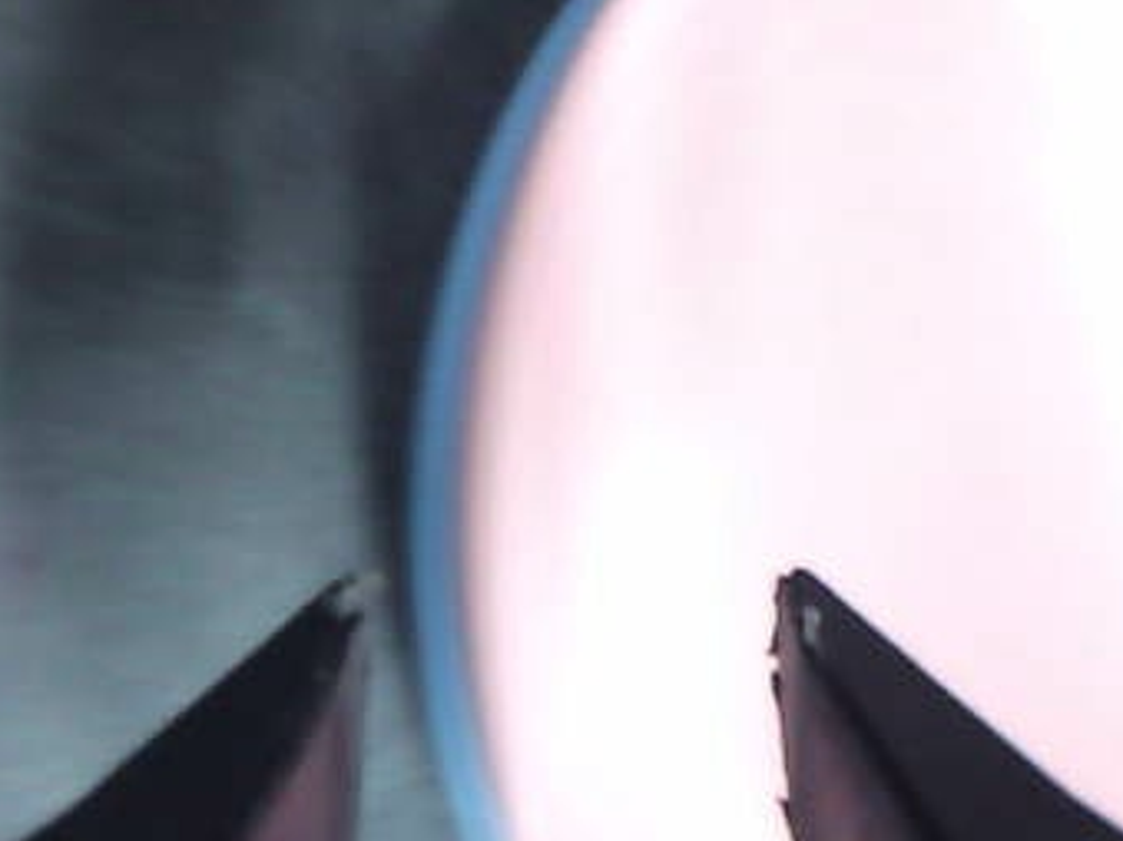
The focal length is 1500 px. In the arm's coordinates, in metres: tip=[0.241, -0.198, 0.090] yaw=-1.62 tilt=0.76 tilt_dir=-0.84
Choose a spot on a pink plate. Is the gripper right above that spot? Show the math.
Pink plate: at (952, 259)
Going straight down, the gripper lands at: (265, 586)
Error right in the image ≈ 0.109 m
Error up in the image ≈ 0.046 m
Image right, in the arm's axes = (cos(yaw), sin(yaw)) = (cos(-1.62), sin(-1.62)) = (-0.049, -0.999)
Image up, in the arm's axes = (-sin(yaw), cos(yaw)) = (0.999, -0.049)
Move = error right · image right + error up · image up = 0.109 · (-0.049, -0.999) + 0.046 · (0.999, -0.049) = (0.041, -0.111) m
Target = tip + move = (0.241, -0.198) + (0.041, -0.111) = (0.282, -0.309) m
Distance to move = √(0.041² + (-0.111)²) = 0.118 m
Lined up (within 0.02 m)? 0.118 ≥ 0.02, so no
